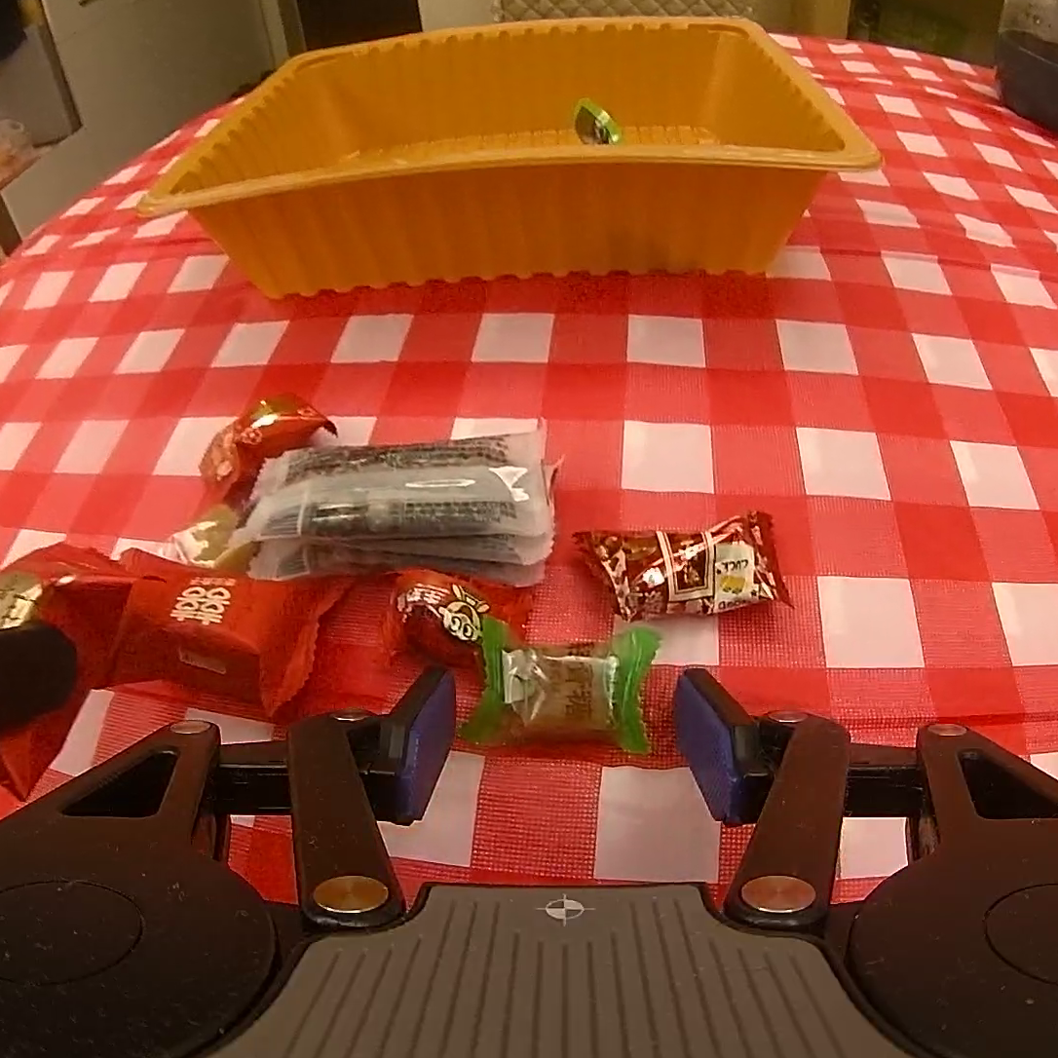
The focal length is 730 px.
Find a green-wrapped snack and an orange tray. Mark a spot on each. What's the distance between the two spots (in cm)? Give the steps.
Green-wrapped snack: at (541, 690), depth: about 16.1 cm
Orange tray: at (698, 184), depth: about 23.3 cm
Offset across the image: about 16.2 cm
Depth offset = 23.3 - 16.1 = 7.2 cm
Distance = sqrt(offset across the image^2 + depth offset^2) = sqrt(16.2^2 + 7.2^2) = 17.7 cm
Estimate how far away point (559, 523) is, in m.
0.21
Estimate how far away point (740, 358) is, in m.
0.25
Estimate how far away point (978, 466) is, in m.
0.21
